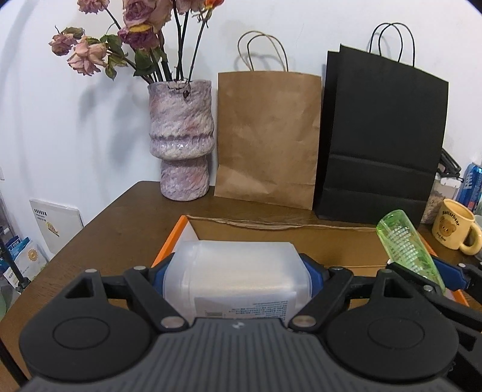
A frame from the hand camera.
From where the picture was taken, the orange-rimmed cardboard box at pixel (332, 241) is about 27.8 centimetres away.
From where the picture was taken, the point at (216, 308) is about 9.5 centimetres away.
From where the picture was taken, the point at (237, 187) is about 46.8 centimetres away.
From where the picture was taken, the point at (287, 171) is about 42.9 centimetres away.
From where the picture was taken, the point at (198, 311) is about 9.5 centimetres away.
